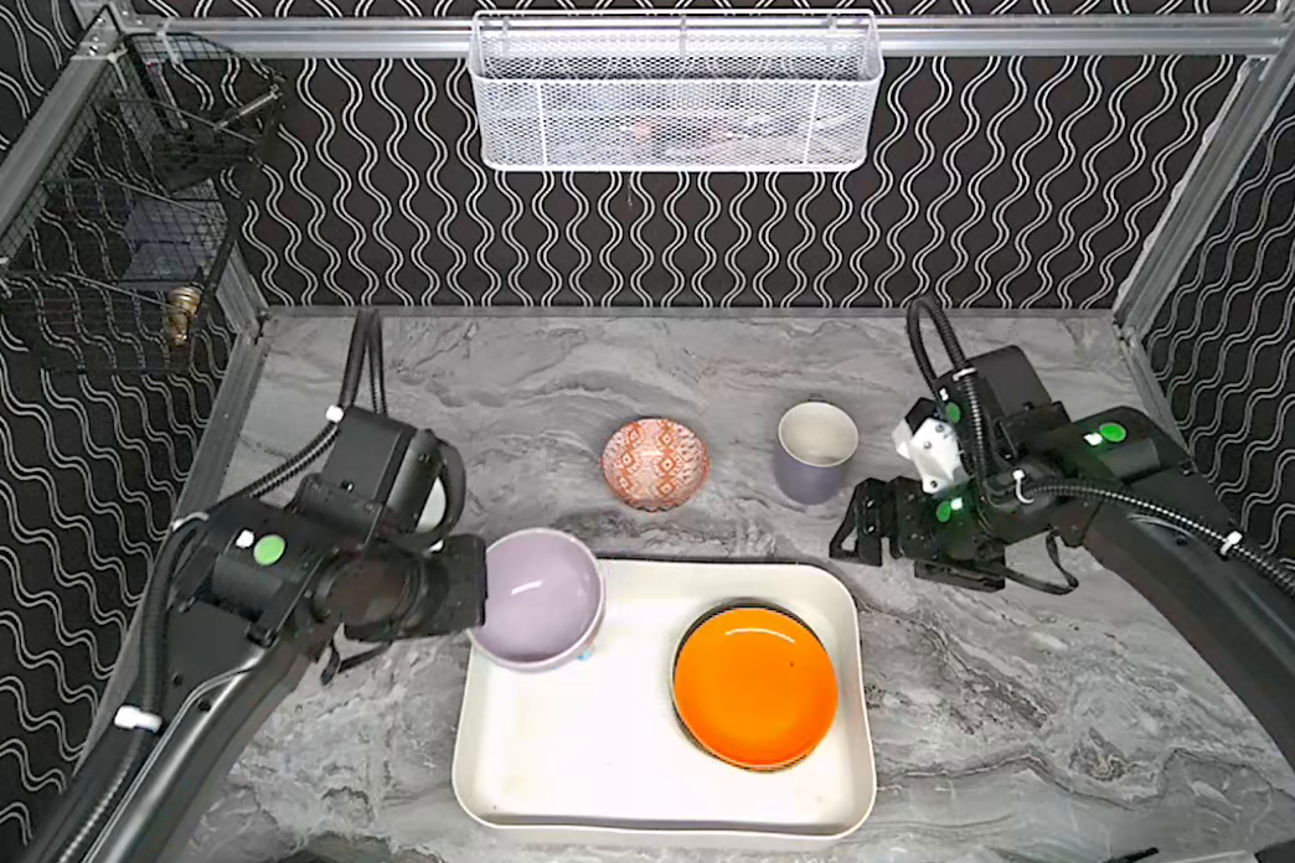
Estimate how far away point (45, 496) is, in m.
0.85
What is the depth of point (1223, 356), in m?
1.08
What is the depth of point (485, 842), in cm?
81.9
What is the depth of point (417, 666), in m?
0.93
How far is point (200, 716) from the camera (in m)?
0.43
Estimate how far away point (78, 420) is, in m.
0.90
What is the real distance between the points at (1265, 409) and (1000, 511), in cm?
56.0
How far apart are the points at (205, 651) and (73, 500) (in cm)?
56.5
